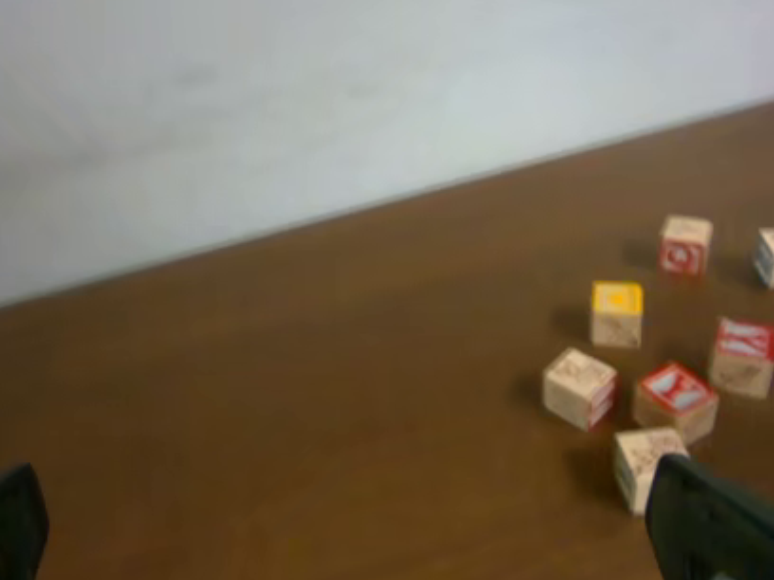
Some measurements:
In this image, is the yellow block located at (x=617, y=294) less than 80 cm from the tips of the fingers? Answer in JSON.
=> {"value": true}
